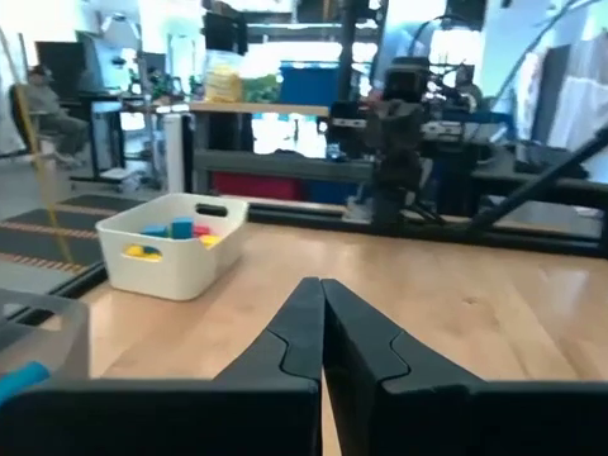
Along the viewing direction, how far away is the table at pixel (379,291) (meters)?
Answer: 0.541m
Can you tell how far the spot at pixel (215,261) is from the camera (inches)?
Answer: 20.8in
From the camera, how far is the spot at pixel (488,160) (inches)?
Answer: 47.1in
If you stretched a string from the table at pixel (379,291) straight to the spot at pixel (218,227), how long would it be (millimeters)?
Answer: 267mm
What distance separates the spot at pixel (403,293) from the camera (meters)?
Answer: 0.541m
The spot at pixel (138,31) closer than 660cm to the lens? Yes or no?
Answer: yes
